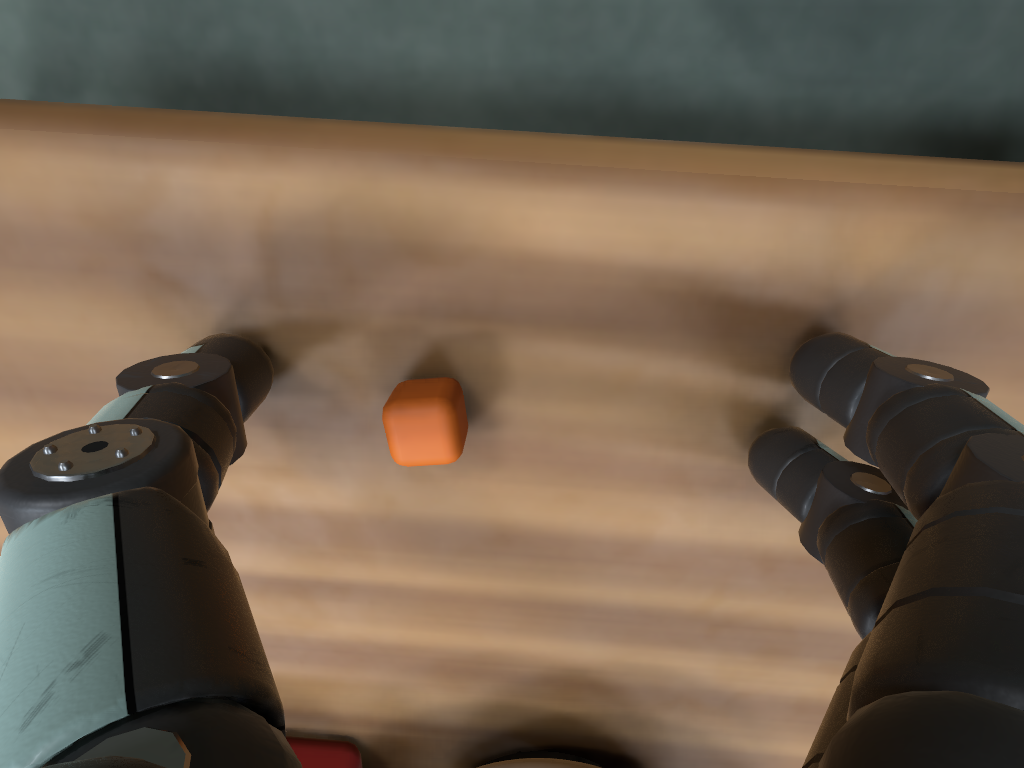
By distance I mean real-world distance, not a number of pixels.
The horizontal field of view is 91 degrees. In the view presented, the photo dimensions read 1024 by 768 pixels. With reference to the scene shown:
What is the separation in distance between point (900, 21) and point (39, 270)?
105.4cm

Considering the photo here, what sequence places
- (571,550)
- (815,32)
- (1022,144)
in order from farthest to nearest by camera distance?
1. (1022,144)
2. (815,32)
3. (571,550)

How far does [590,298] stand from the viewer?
0.477 ft

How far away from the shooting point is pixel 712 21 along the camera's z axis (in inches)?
29.57

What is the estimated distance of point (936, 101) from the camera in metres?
0.782

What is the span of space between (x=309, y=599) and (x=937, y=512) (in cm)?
20.5

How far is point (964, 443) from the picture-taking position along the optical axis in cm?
8.7

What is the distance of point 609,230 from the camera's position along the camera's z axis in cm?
13.7

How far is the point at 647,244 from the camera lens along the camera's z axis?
0.453 feet

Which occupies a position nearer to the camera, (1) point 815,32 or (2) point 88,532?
(2) point 88,532

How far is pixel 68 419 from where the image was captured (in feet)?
0.561

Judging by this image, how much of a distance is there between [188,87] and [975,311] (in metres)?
1.052

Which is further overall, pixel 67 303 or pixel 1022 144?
pixel 1022 144

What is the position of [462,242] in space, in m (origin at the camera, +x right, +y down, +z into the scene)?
(-0.014, -0.039, 0.140)

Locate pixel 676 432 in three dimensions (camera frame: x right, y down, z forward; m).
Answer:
(0.053, 0.016, 0.163)

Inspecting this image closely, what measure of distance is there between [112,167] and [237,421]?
78 millimetres

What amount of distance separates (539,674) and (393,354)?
15.5 cm

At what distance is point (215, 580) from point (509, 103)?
0.882 meters

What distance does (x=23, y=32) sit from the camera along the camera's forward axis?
2.613 feet

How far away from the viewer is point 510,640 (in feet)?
0.683

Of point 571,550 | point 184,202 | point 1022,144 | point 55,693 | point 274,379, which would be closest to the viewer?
point 55,693

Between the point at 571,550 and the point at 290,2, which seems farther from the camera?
the point at 290,2

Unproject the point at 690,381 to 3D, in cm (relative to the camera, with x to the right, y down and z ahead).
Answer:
(5.5, -0.1, 15.5)
